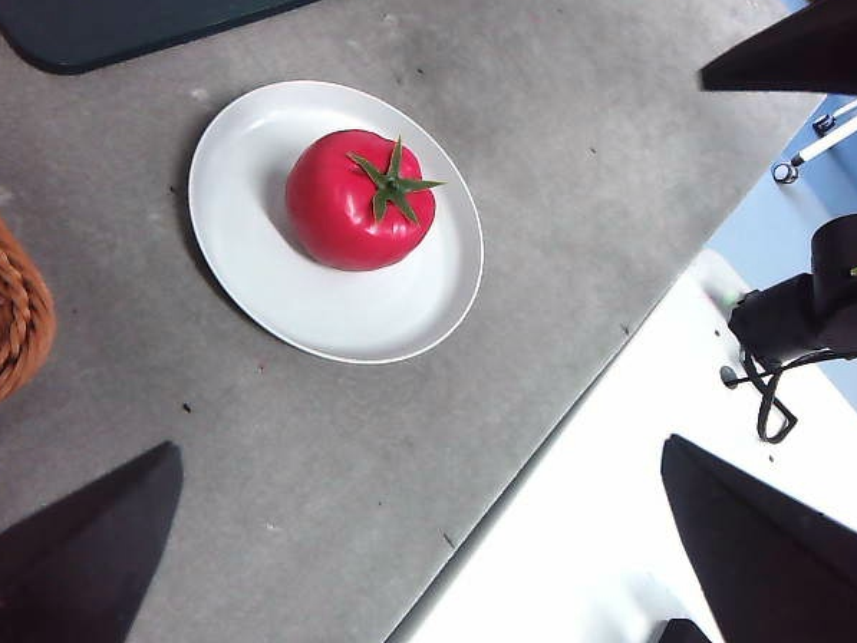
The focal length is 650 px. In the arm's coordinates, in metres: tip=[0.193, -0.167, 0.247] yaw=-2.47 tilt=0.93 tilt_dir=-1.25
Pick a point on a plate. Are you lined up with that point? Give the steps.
Plate: pixel (240, 240)
Going straight down, the gripper lands at: (225, 576)
Offset right in the picture ≈ -0.018 m (as if seen from straight overhead; perspective puts the point's pixel right of the landing spot)
Offset up in the picture ≈ 0.172 m
Picture right, in the arm's axes = (cos(yaw), sin(yaw)) = (cos(-2.47), sin(-2.47)) = (-0.783, -0.622)
Picture up, in the arm's axes = (-sin(yaw), cos(yaw)) = (0.622, -0.783)
Move = offset right · picture right + offset up · picture up = -0.018 · (-0.783, -0.622) + 0.172 · (0.622, -0.783) = (0.121, -0.123) m
Goal = tip + move = (0.193, -0.167) + (0.121, -0.123) = (0.314, -0.290) m
Length of the move = √(0.121² + (-0.123)²) = 0.173 m
Lined up (within 0.02 m)? 0.173 ≥ 0.02, so no
